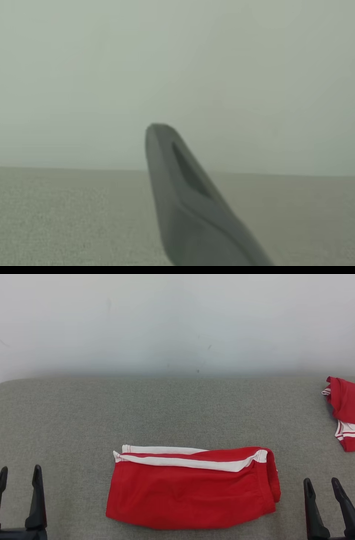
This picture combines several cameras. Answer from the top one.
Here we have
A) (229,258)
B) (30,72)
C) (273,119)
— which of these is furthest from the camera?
(273,119)

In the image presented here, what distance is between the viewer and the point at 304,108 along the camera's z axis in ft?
2.44

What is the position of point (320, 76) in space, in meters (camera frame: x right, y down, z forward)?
(0.202, -0.083, 0.730)

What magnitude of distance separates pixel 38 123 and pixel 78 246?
32.7cm

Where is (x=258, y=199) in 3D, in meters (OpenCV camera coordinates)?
(0.080, 0.069, 0.508)

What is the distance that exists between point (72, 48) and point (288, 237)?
0.38 m

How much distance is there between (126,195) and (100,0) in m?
0.30

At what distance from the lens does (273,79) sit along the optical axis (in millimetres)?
716

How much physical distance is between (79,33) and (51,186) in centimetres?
25.4

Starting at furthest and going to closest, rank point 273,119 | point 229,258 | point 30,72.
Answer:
point 273,119 → point 30,72 → point 229,258

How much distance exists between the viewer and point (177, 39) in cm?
66.3

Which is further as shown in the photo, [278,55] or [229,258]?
[278,55]

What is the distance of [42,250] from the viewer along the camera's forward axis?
14.26 inches

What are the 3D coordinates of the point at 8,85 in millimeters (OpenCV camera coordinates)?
(-247, -72, 627)

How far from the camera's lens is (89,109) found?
66.8 cm

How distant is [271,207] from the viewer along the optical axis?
49.0 centimetres

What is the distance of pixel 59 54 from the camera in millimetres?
630

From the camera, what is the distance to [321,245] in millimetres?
435

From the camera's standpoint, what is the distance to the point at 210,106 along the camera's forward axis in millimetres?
708

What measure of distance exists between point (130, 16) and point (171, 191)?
57.6cm

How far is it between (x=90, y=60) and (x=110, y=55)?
30 mm
